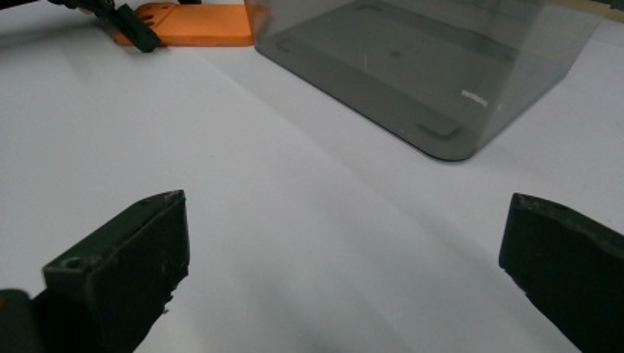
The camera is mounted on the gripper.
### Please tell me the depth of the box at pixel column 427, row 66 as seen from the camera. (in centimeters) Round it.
It's about 26 centimeters away.

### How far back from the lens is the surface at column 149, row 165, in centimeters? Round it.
Roughly 21 centimeters from the viewpoint.

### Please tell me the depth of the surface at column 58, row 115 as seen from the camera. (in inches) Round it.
About 10 inches.

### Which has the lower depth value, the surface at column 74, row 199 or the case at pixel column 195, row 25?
The surface at column 74, row 199 is closer.

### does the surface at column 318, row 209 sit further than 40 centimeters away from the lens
no

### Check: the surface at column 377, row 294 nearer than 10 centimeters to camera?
no

